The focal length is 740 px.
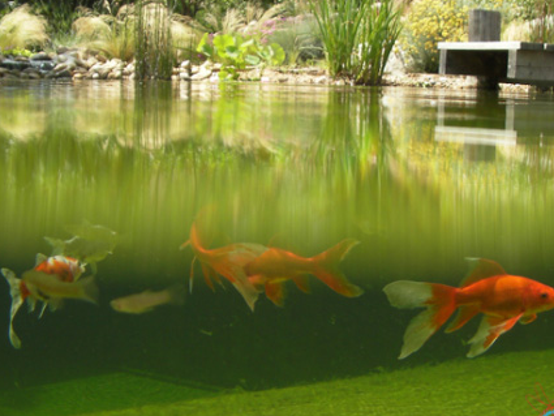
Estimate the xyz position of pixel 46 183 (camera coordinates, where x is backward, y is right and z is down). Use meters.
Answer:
(-1.49, -0.46, -0.05)

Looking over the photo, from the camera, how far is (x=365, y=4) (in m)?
7.90

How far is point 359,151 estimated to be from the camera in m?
2.14

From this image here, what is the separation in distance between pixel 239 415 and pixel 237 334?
152 mm

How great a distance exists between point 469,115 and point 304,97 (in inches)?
65.5

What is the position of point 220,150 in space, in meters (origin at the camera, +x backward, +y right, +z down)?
(-2.09, -0.16, -0.16)

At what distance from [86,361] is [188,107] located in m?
3.37

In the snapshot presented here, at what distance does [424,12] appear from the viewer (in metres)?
9.79

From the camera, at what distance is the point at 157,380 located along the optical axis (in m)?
0.69

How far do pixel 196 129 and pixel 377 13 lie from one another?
6589mm

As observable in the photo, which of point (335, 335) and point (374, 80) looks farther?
point (374, 80)

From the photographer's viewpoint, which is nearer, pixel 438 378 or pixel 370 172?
pixel 438 378

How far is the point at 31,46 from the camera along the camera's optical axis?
1105 centimetres

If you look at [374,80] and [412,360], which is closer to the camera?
[412,360]

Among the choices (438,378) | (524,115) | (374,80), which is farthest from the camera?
(374,80)

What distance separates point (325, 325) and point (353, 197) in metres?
0.64

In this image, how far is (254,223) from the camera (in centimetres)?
115

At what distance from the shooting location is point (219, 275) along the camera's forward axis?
93 cm

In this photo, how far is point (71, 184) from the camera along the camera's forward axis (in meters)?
1.49

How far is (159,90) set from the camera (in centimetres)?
593

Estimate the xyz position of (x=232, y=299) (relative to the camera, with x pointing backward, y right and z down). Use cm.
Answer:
(-87, -5, 11)

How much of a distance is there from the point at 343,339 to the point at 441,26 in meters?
9.20

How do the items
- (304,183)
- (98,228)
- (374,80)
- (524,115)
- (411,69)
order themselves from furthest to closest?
(411,69), (374,80), (524,115), (304,183), (98,228)
